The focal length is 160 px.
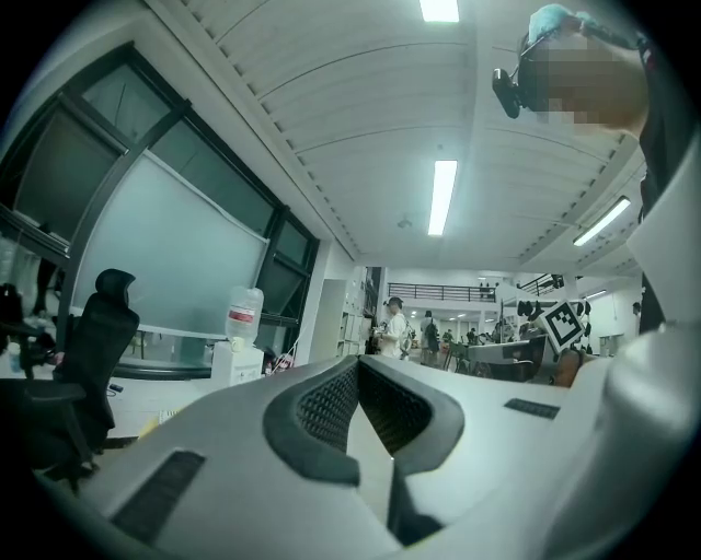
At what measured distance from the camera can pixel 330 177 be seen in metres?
1.928

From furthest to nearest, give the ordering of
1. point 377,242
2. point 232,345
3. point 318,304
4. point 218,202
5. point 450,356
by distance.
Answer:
point 450,356 → point 377,242 → point 318,304 → point 218,202 → point 232,345

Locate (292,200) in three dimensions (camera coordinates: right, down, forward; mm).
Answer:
(-804, -1021, 2018)

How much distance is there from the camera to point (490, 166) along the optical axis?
1262 mm

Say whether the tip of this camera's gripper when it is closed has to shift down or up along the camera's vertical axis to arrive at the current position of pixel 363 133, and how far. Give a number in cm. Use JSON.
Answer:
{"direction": "up", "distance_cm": 145.2}

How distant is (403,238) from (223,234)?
2.785 meters

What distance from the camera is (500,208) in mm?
1735

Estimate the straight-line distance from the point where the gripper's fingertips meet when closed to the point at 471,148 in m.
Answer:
1.843

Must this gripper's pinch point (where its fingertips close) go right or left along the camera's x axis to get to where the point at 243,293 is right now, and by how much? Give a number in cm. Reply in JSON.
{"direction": "left", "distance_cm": 84.3}

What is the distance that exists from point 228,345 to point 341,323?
59.93 inches

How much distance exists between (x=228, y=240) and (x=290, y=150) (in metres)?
1.207

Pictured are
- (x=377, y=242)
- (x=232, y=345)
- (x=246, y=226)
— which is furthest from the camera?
(x=377, y=242)

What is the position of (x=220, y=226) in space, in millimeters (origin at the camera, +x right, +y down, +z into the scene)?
(-1317, -501, 1350)

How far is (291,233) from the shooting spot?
2.486 metres

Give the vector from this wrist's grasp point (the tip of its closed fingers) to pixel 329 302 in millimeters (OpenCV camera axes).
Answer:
(-378, 327, 2363)

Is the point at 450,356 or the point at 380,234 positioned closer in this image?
the point at 380,234

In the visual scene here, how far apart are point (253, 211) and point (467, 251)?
3.685 metres

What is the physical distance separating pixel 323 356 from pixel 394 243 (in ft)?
7.948

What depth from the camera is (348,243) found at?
3.364 meters

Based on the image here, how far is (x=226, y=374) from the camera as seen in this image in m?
0.902

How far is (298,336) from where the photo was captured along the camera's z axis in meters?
2.416

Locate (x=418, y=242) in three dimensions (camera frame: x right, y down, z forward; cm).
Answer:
(124.6, -67.2, 301.2)

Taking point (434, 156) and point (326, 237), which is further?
point (326, 237)

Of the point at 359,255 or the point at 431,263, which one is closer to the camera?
the point at 431,263

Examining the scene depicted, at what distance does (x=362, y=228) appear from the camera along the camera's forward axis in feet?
9.595

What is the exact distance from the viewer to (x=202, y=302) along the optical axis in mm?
1221

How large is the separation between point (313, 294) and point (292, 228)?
3.676 ft
